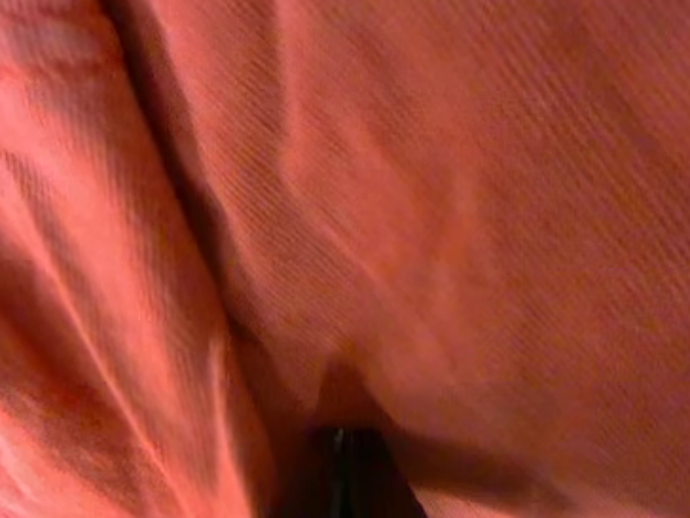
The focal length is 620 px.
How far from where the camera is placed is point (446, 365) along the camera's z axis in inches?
3.15

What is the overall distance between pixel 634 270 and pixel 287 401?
0.050 m

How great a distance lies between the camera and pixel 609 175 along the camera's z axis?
65mm

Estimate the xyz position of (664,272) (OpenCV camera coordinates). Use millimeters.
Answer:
(35, 1, 67)

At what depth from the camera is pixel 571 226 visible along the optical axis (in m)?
0.069

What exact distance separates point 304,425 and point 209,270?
0.027 m

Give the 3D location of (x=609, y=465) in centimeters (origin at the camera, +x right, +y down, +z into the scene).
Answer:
(3.3, 2.6, 7.8)

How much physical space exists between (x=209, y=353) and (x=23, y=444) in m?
0.036

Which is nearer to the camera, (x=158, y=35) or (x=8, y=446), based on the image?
(x=158, y=35)

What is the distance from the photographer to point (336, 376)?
8.7 centimetres

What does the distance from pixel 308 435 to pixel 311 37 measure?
5.6cm

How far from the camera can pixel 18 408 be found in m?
0.095

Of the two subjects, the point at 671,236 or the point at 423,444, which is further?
the point at 423,444

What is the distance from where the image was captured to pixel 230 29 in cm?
7.0

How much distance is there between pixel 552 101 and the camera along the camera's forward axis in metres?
0.064

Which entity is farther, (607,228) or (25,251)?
(25,251)

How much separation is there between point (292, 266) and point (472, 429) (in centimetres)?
3.2

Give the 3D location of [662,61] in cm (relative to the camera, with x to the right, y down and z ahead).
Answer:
(3.1, -1.9, 6.0)

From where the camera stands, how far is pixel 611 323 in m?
0.071

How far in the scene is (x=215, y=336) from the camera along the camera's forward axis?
8.6 centimetres

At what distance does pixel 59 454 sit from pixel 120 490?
1.1 centimetres
